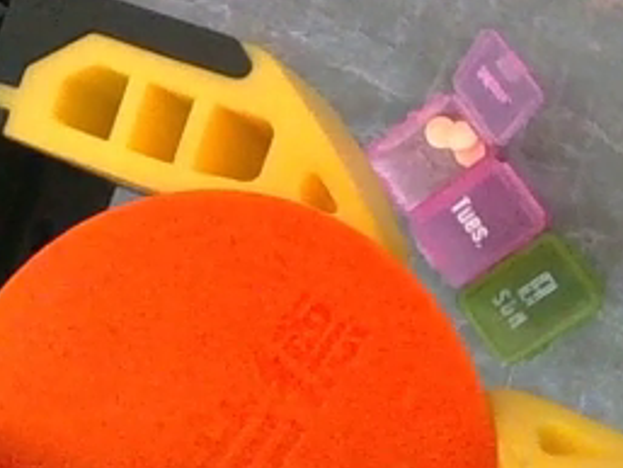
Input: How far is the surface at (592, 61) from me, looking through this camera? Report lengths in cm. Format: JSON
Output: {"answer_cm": 32.3}
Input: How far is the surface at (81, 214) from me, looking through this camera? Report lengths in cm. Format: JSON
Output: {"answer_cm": 18.1}
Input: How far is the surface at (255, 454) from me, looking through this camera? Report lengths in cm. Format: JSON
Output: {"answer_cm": 8.1}
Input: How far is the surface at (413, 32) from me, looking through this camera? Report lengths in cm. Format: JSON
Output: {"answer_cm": 34.8}
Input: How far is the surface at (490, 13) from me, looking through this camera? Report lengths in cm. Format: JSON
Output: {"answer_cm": 33.5}
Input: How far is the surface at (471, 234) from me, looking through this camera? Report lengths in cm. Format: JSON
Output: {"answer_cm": 32.1}
